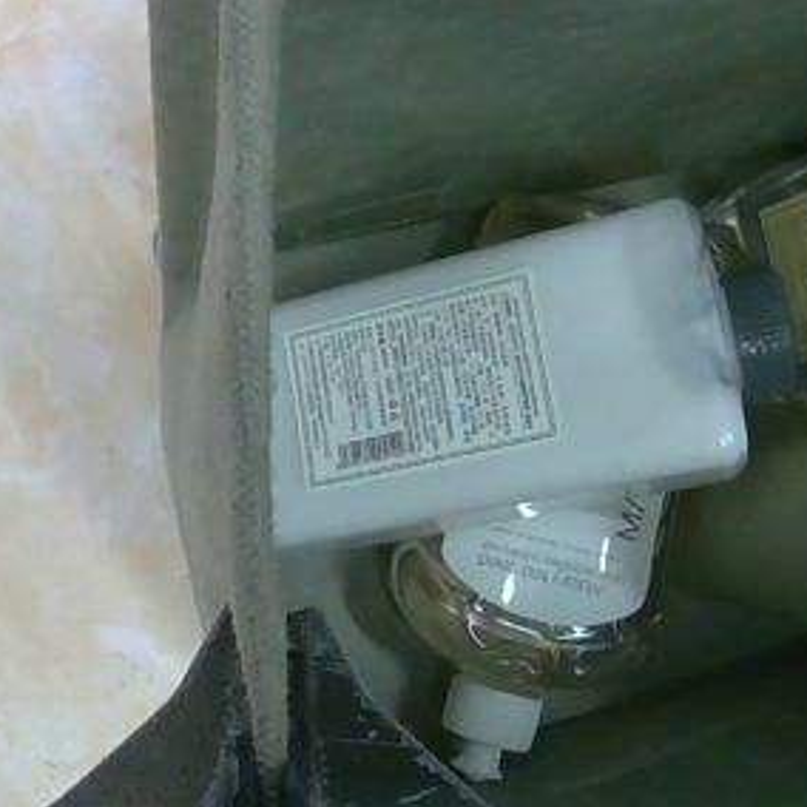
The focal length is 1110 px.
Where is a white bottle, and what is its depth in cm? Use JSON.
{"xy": [538, 370], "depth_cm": 29.8}
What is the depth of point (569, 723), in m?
0.381
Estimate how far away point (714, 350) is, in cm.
28.7
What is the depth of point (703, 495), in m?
0.345
